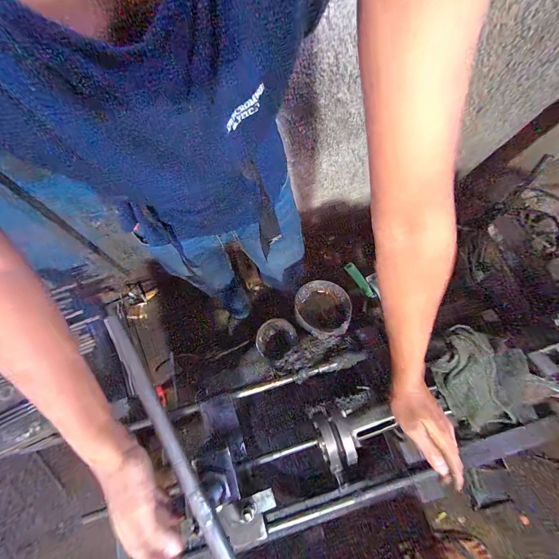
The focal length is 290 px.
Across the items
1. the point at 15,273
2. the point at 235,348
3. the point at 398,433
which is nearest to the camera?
the point at 15,273

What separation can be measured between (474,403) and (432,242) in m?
0.291

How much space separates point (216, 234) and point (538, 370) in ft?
1.908

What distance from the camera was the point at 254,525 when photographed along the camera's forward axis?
1.455 ft

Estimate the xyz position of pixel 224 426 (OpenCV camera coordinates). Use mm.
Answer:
(-95, 253, 505)

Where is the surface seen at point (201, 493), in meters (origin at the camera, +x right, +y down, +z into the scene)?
(-0.084, 0.227, 0.312)

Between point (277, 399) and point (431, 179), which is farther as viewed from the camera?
point (277, 399)

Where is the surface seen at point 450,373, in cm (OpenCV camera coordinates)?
(25.8, 14.1, 44.1)

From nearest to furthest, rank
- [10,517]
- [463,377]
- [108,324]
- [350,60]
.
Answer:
[108,324] < [463,377] < [350,60] < [10,517]

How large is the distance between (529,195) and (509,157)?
37.8 centimetres

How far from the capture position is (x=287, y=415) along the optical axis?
1.685 ft

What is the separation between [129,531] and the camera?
28.5 cm

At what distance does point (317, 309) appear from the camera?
24.56 inches

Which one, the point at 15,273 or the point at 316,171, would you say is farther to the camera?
the point at 316,171

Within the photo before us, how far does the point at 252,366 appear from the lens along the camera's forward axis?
1.911 ft

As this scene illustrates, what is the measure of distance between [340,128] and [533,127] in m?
0.750

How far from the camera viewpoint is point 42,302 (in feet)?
1.043

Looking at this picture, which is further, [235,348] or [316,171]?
[316,171]

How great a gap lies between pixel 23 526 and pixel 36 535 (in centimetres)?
5.6

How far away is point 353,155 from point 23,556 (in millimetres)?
1802

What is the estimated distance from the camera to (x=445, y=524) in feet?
3.323

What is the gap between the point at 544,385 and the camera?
0.439 m

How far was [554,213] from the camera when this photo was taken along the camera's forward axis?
4.306ft
